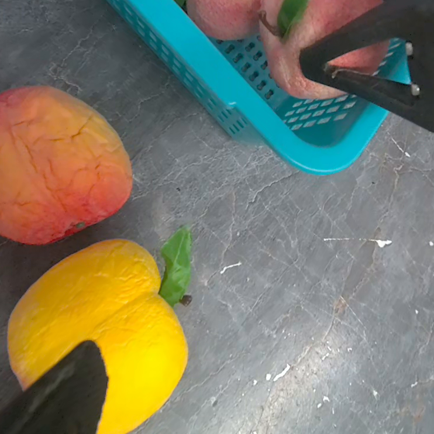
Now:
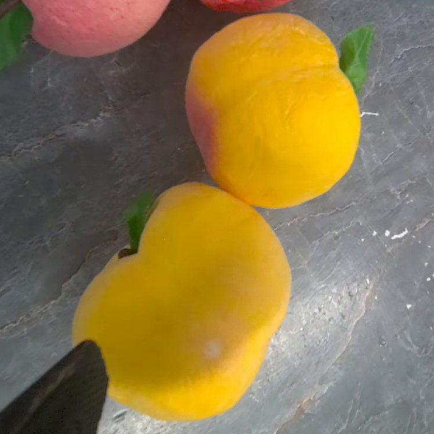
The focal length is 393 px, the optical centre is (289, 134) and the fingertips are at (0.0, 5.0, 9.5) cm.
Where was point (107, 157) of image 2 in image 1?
out of view
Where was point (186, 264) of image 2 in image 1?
out of view
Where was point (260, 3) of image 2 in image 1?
[81, 229]
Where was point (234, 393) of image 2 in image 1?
out of view
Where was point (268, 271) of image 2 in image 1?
out of view
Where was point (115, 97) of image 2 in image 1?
out of view
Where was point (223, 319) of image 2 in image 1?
out of view
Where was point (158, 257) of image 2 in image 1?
out of view
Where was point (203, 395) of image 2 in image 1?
out of view
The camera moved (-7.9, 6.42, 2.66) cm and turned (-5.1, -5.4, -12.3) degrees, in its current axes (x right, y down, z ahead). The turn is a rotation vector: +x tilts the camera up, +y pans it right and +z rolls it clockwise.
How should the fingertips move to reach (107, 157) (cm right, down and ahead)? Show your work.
In image 1: out of view, so can't triangulate
Depth ≈ 18.1 cm
Right of the camera = (x - centre x) * depth / focal length = (107 - 289) * 18.1 / 393 = -8.4 cm
Down from the camera = (y - centre y) * depth / focal length = (157 - 134) * 18.1 / 393 = 1.1 cm
From the fingertips = (right, down, depth) - fingertips = (-8.4, 1.1, 18.1) - (0.0, 5.0, 9.5) = (-8.4, -3.9, 8.6) cm
Between the fingers? no
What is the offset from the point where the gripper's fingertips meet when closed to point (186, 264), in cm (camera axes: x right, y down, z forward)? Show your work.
In image 1: out of view, so can't triangulate
Depth ≈ 12.7 cm
Right of the camera ≈ -3.3 cm
Down from the camera ≈ 3.9 cm
From the fingertips = (right, down, depth) - fingertips = (-3.3, 3.9, 12.7) - (0.0, 5.0, 9.5) = (-3.3, -1.1, 3.2) cm
Between the fingers? no
